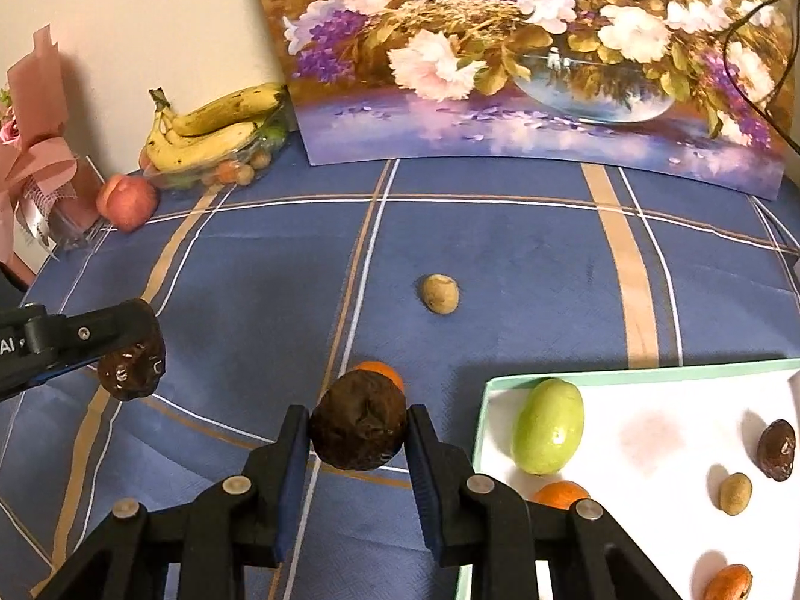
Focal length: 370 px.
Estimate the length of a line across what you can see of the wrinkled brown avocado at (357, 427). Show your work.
True size ≈ 3.1 cm
Endpoints: (333, 465), (388, 380)
Apparent size = √((388 − 333)² + (465 − 380)²) = 101 px
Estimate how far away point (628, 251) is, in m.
0.220
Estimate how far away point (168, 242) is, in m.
0.384
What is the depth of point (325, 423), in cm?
10.3
